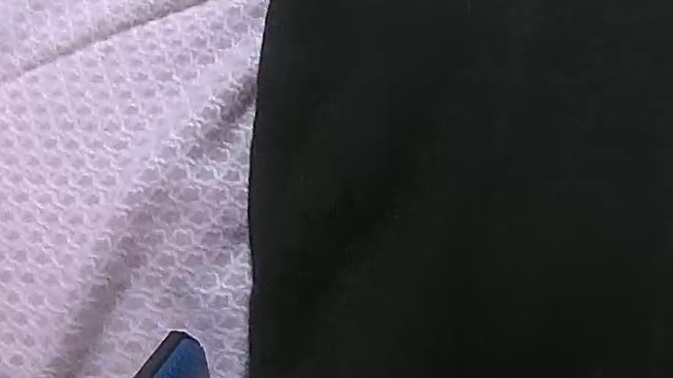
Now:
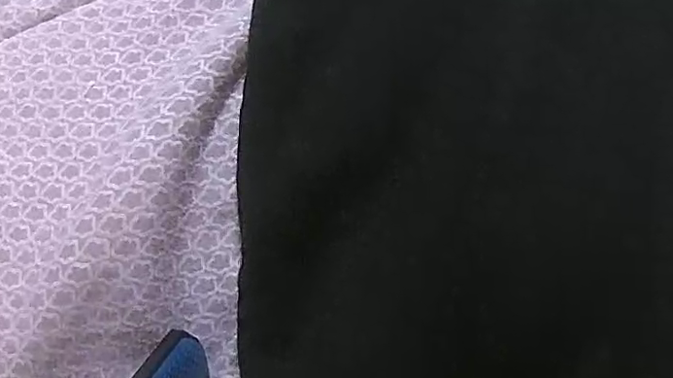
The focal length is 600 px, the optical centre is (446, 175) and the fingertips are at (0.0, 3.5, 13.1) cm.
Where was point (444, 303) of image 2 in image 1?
[441, 325]
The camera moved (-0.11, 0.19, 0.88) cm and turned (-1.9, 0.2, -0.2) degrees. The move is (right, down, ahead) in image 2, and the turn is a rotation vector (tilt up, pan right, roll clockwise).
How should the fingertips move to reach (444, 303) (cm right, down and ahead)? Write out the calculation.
In image 1: (441, 325)
Lens distortion: small
Without the rotation = (441, 325) rotated by (1.9, -0.2, 0.2) degrees = (438, 304)
Shift in x = 438 - 444 = -6 px, too small to triangulate
Depth: about 10.3 cm
Right of the camera = (x - centre x) * depth / focal length = (444 - 446) * 10.3 / 600 = 0.0 cm
Down from the camera = (y - centre y) * depth / focal length = (303 - 175) * 10.3 / 600 = 2.2 cm
From the fingertips = (right, down, depth) - fingertips = (0.0, 2.2, 10.3) - (0.0, 3.5, 13.1) = (0.0, -1.3, -2.8) cm
Would the fingertips close on that exact spot? no
